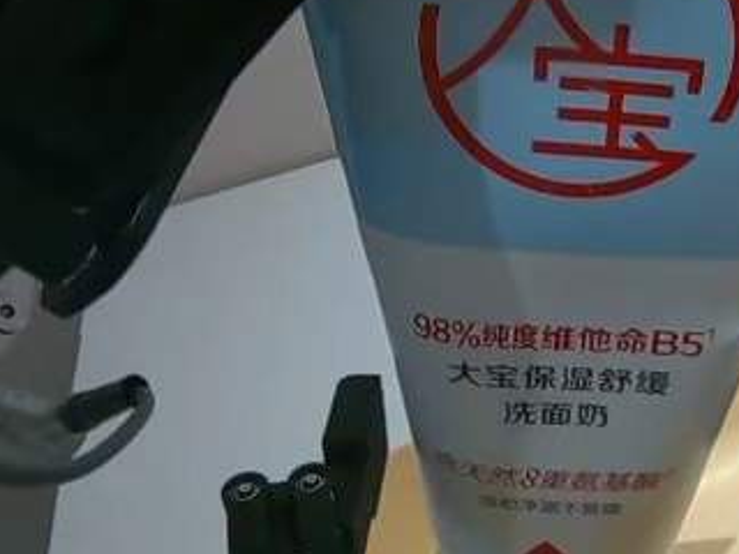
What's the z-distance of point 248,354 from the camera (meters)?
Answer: 0.590 meters
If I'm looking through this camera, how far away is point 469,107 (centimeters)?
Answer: 10.1 centimeters
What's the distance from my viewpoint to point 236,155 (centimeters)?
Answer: 73.6 centimeters
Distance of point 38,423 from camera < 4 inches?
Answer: no
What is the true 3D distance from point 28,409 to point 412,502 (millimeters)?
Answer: 219 millimeters
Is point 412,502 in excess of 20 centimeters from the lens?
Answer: yes
